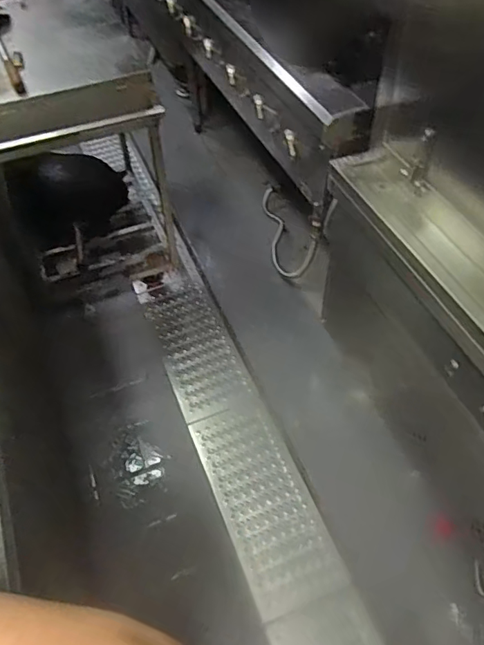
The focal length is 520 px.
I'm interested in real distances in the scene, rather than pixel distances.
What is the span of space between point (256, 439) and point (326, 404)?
15.65 inches

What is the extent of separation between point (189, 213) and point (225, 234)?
0.647 ft

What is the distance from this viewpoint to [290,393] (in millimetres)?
1828

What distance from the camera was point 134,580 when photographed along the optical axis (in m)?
1.313

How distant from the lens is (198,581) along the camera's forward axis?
1300 millimetres

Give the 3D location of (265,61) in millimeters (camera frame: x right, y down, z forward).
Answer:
(60, -653, 1320)

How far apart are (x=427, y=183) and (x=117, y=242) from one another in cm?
115.5

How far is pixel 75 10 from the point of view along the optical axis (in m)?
1.764

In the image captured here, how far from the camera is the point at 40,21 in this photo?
1.650 metres

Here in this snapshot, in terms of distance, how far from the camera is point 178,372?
163.9cm

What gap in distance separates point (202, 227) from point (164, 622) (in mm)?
1473

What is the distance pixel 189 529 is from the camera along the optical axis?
137.1 centimetres

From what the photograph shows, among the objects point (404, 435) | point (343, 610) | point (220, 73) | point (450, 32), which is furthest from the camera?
point (220, 73)

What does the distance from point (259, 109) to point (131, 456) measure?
103.0 centimetres

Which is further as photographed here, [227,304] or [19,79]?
[227,304]

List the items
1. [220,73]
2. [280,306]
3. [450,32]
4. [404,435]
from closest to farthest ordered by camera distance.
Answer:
[450,32] → [404,435] → [220,73] → [280,306]

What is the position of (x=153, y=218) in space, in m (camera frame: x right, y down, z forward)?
(-0.333, -0.387, 1.940)

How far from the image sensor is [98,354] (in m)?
1.763

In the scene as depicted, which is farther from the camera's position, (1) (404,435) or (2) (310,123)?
(1) (404,435)

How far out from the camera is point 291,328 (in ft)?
6.101

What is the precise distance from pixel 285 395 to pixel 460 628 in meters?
0.844

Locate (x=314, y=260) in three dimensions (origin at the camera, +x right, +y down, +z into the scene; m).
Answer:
(0.221, -0.187, 1.574)

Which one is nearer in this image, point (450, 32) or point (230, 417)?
point (450, 32)
